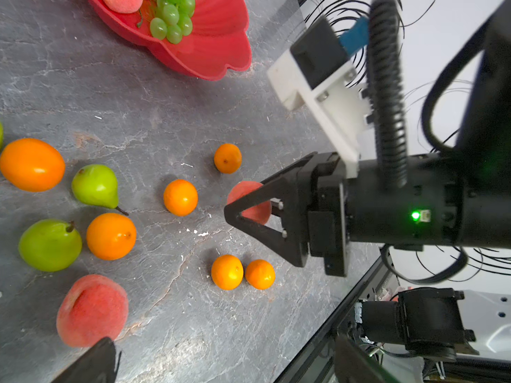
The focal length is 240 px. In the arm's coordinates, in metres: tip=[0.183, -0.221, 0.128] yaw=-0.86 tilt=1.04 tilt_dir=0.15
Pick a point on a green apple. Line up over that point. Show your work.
Green apple: at (49, 245)
Going straight down, the gripper lands at: (120, 326)
Gap right in the picture ≈ -0.057 m
Gap up in the picture ≈ 0.045 m
Picture right, in the arm's axes = (cos(yaw), sin(yaw)) = (cos(-0.86), sin(-0.86)) = (0.652, -0.758)
Picture up, in the arm's axes = (-sin(yaw), cos(yaw)) = (0.758, 0.652)
Move = gap right × picture right + gap up × picture up = -0.057 × (0.652, -0.758) + 0.045 × (0.758, 0.652) = (-0.003, 0.073) m
New position = tip + move = (0.183, -0.221) + (-0.003, 0.073) = (0.180, -0.148) m
Length of the move = √((-0.003)² + 0.073²) = 0.073 m
Lined up already (within 0.02 m)? 0.073 ≥ 0.02, so no
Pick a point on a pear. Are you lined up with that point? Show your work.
Pear: at (93, 182)
Going straight down, the gripper lands at: (120, 326)
Gap right in the picture ≈ -0.041 m
Gap up in the picture ≈ 0.091 m
Picture right, in the arm's axes = (cos(yaw), sin(yaw)) = (cos(-0.86), sin(-0.86)) = (0.652, -0.758)
Picture up, in the arm's axes = (-sin(yaw), cos(yaw)) = (0.758, 0.652)
Move = gap right × picture right + gap up × picture up = -0.041 × (0.652, -0.758) + 0.091 × (0.758, 0.652) = (0.042, 0.090) m
New position = tip + move = (0.183, -0.221) + (0.042, 0.090) = (0.225, -0.131) m
Length of the move = √(0.042² + 0.090²) = 0.099 m
Lined up (within 0.02 m)? 0.099 ≥ 0.02, so no
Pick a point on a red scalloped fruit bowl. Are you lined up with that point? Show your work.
Red scalloped fruit bowl: at (215, 50)
Going straight down, the gripper lands at: (120, 326)
Gap right in the picture ≈ 0.070 m
Gap up in the picture ≈ 0.311 m
Picture right, in the arm's axes = (cos(yaw), sin(yaw)) = (cos(-0.86), sin(-0.86)) = (0.652, -0.758)
Picture up, in the arm's axes = (-sin(yaw), cos(yaw)) = (0.758, 0.652)
Move = gap right × picture right + gap up × picture up = 0.070 × (0.652, -0.758) + 0.311 × (0.758, 0.652) = (0.281, 0.150) m
New position = tip + move = (0.183, -0.221) + (0.281, 0.150) = (0.464, -0.071) m
Length of the move = √(0.281² + 0.150²) = 0.319 m
Lined up (within 0.02 m)? 0.319 ≥ 0.02, so no
